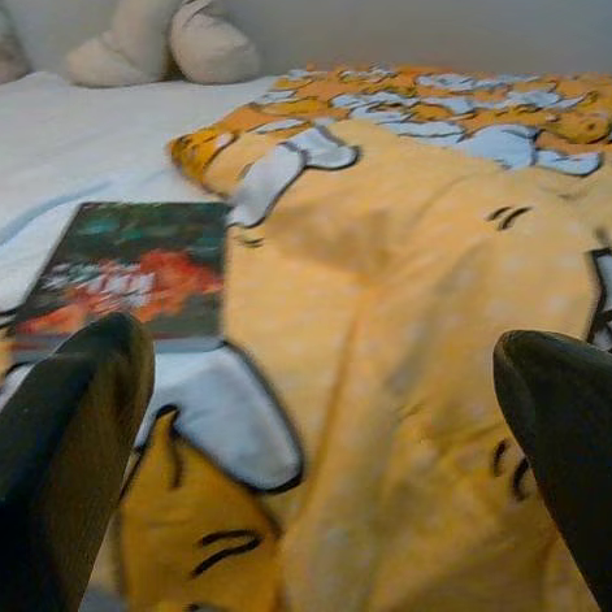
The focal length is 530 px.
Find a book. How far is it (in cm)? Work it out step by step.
Pixel: (143, 260)
Opposite edges: (34, 282), (222, 282)
Apparent size = 222 - 34 = 188 px
Actual size: about 13.8 cm
Distance from the camera = focal length * actual size / apparent size = 530 * 13.8 / 188 = 38.9 cm
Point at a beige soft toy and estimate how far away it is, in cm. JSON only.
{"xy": [189, 24], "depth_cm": 123.3}
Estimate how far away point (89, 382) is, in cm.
7.3
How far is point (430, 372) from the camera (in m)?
0.28
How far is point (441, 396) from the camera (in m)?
0.28
